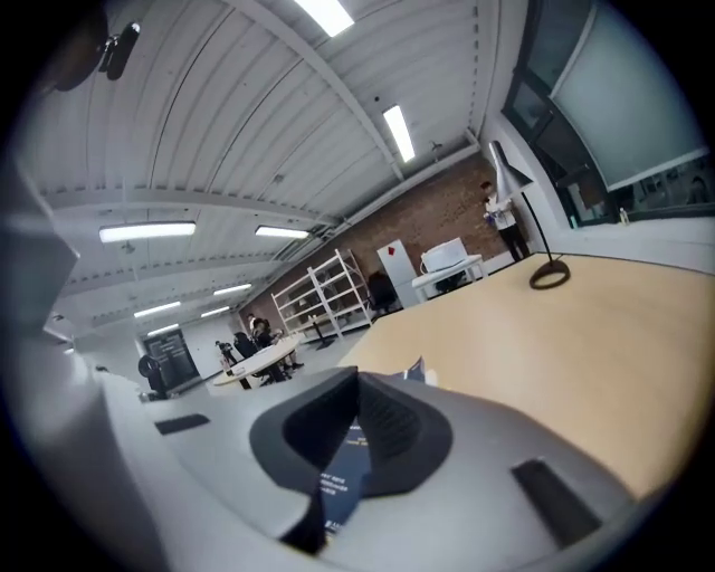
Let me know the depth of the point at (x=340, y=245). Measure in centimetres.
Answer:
451.9 centimetres
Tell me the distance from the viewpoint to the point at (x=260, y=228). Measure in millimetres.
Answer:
2450 millimetres
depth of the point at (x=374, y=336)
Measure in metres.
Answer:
0.771 metres
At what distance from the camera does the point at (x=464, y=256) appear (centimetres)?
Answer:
168.3 centimetres
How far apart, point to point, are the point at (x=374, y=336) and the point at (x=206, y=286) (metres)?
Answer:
5.537 metres
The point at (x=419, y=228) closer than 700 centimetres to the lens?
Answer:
yes
